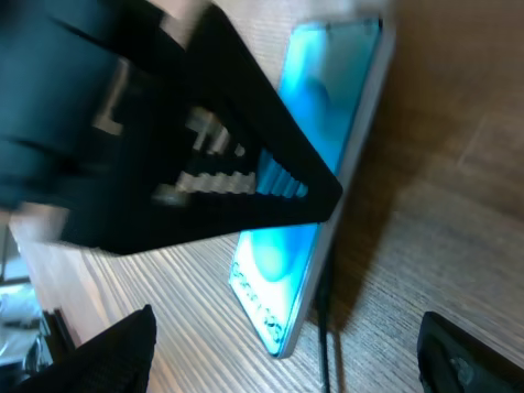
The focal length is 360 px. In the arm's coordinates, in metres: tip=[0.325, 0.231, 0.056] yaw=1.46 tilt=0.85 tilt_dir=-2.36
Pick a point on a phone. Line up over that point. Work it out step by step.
Phone: pixel (340, 48)
Spot straight below the gripper: (398, 291)
Gap right in the picture: about -0.010 m
Gap up in the picture: about 0.096 m
Picture right, in the arm's axes = (cos(yaw), sin(yaw)) = (cos(1.46), sin(1.46)) = (0.111, 0.994)
Picture up, in the arm's axes = (-sin(yaw), cos(yaw)) = (-0.994, 0.111)
Move = gap right * picture right + gap up * picture up = -0.010 * (0.111, 0.994) + 0.096 * (-0.994, 0.111) = (-0.097, 0.001) m
Goal = tip + move = (0.325, 0.231) + (-0.097, 0.001) = (0.228, 0.232) m
Distance to move = sqrt((-0.097)^2 + 0.001^2) = 0.097 m
Lined up to begin with (within 0.02 m)? 0.097 >= 0.02, so no
